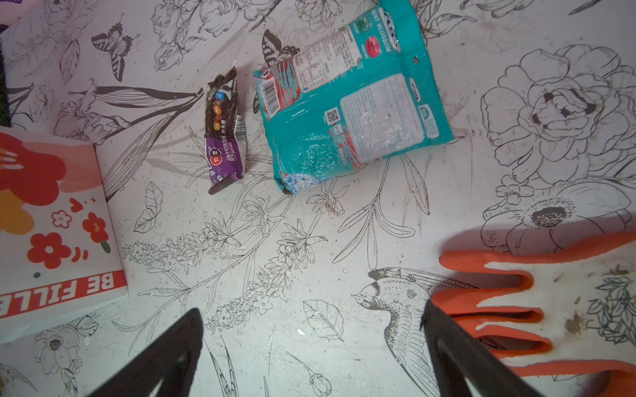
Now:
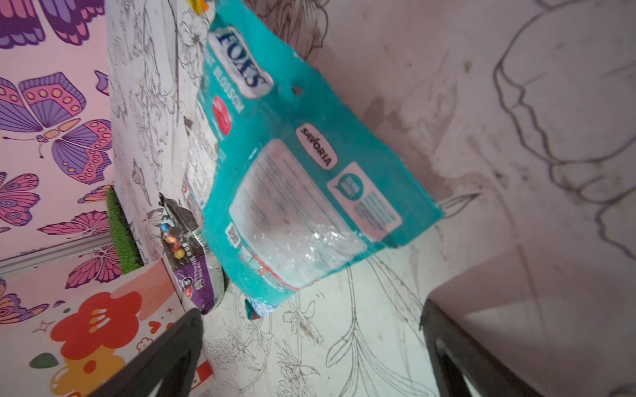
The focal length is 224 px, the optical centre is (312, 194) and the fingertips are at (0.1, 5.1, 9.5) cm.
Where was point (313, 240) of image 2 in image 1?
[399, 129]
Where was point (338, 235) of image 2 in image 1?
[415, 129]
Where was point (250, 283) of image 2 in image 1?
[315, 156]
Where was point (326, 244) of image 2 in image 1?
[404, 133]
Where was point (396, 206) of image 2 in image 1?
[438, 129]
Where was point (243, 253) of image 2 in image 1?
[335, 129]
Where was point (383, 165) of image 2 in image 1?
[438, 111]
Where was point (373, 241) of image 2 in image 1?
[428, 137]
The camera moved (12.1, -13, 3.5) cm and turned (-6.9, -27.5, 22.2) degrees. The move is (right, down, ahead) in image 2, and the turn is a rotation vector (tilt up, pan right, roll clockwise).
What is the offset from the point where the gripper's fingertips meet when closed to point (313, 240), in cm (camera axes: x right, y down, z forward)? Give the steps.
Same point in image 1: (399, 129)
Lens distortion: small
Corrected for the turn = (399, 129) rotated by (6.9, 27.5, -22.2) degrees = (516, 0)
Parallax in y = 0 - 240 = -240 px
Pixels from centre = 0 - 194 = -194 px
Depth = (focal length * move down - pixels from centre * move ahead) / parallax = (224 * (-13) - (-194) * 3.5) / (-240) = (-2912 - (-679)) / (-240) = -2233 / (-240) = 9.3 cm
Right of the camera = (x - centre x) * depth / focal length = (313 - 312) * 9.3 / 224 = 0.0 cm
Down from the camera = (y - centre y) * depth / focal length = (240 - 194) * 9.3 / 224 = 1.9 cm
Offset = (right, down, depth) - fingertips = (0.0, 1.9, 9.3) - (0.1, 5.1, 9.5) = (-0.1, -3.2, -0.2) cm
Between the fingers? no
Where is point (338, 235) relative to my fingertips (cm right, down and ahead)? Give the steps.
Same point in image 1: (415, 129)
Lens distortion: small
Corrected for the turn = (415, 129) rotated by (6.9, 27.5, -22.2) degrees = (546, -18)
Parallax in y = -18 - 235 = -253 px
Pixels from centre = -18 - 194 = -212 px
Depth = (focal length * move down - pixels from centre * move ahead) / parallax = (224 * (-13) - (-212) * 3.5) / (-253) = (-2912 - (-742)) / (-253) = -2170 / (-253) = 8.6 cm
Right of the camera: about 1.0 cm
Down from the camera: about 1.4 cm
Offset = (right, down, depth) - fingertips = (1.0, 1.4, 8.6) - (0.1, 5.1, 9.5) = (0.9, -3.7, -0.9) cm
Between the fingers? no
